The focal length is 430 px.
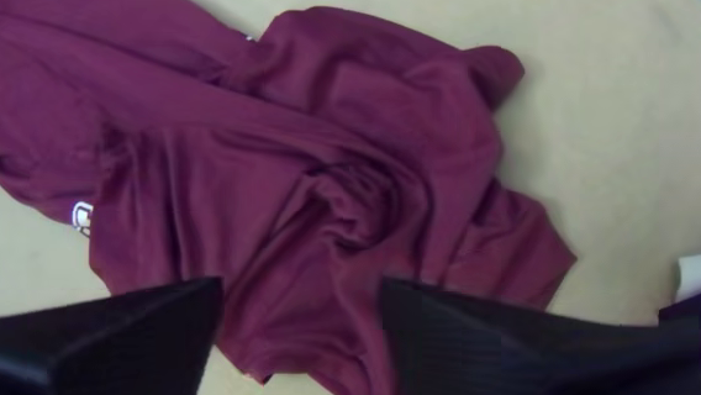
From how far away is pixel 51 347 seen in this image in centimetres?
4.2

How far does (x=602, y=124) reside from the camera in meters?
0.21

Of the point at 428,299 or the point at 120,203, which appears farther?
the point at 120,203

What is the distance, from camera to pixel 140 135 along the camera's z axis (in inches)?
9.32

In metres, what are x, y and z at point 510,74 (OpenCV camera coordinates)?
(0.087, -0.064, 0.210)

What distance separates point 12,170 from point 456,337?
0.38 metres

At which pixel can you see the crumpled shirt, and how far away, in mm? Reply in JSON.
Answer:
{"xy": [328, 193], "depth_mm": 216}

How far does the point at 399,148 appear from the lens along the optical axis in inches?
8.79

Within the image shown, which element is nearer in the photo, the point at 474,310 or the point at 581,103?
the point at 474,310

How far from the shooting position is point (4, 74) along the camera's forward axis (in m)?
0.28

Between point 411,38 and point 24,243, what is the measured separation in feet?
1.18

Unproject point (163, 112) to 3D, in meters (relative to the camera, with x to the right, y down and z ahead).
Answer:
(-0.112, -0.051, 0.235)

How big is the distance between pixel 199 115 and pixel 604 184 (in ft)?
0.79

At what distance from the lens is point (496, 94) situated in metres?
0.21

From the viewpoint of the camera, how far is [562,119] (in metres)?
0.22

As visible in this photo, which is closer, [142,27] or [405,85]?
[405,85]

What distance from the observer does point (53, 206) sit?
0.858 feet

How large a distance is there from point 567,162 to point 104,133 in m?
0.29
